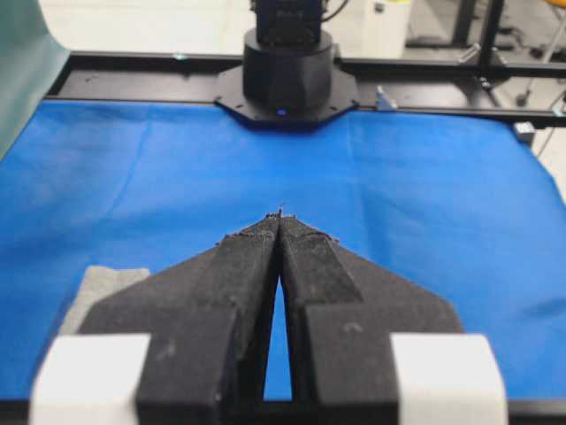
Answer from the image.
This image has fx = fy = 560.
**Question:** how far is the spot at x=540, y=19 from the spot at x=296, y=139 in real life
**Answer:** 2854 mm

**Question:** Where along the depth axis is the spot at x=471, y=171, counting from the camera?
**Answer:** 651 mm

**Question:** Say how far the spot at x=107, y=153 is from the spot at x=516, y=189.
**Answer:** 471 mm

**Question:** the depth at the spot at x=516, y=189?
**Answer:** 624 mm

**Question:** Depth to the spot at x=107, y=153, please.
**Answer:** 666 mm

**Question:** What's the 3D distance the spot at x=471, y=171 to the spot at x=19, y=96?
**Answer:** 569 mm

**Question:** Guess how far the spot at x=540, y=19 is from the lens.
**Answer:** 3004 mm

**Question:** how far away is the spot at x=307, y=178 from the camera in this shot
**Answer:** 632 mm

